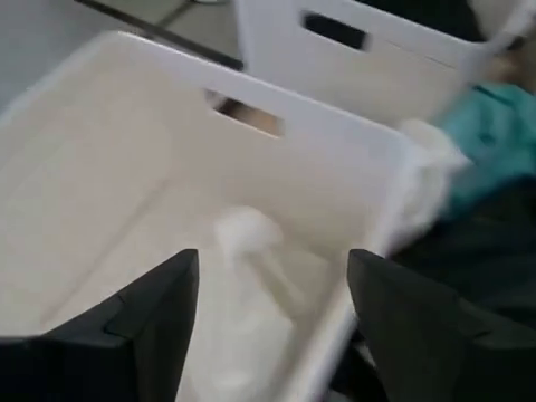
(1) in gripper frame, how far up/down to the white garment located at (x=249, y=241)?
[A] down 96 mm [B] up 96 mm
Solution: [A] down 96 mm
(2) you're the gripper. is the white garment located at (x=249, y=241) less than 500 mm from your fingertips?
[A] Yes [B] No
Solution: [A] Yes
